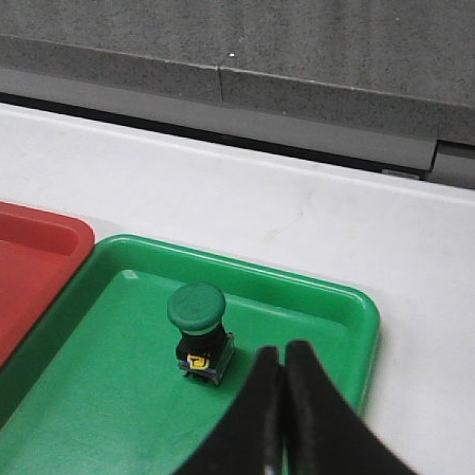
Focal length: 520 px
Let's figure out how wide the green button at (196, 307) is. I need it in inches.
1.4 in.

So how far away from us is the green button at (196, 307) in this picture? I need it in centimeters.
33.4 cm.

